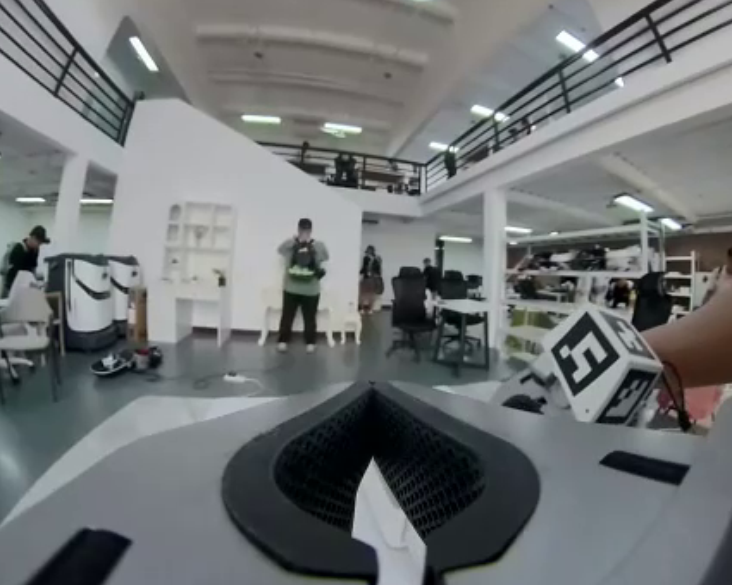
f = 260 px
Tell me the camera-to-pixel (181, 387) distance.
approx. 2.00 m
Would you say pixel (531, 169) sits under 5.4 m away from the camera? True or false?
true
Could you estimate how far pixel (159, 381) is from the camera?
approx. 2.01 m
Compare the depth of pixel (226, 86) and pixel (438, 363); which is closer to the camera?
pixel (438, 363)
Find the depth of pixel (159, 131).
approx. 2.97 m
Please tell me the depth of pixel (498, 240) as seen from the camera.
approx. 3.57 m
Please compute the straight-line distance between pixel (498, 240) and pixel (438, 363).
approx. 2.01 m
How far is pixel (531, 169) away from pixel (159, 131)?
approx. 5.50 m
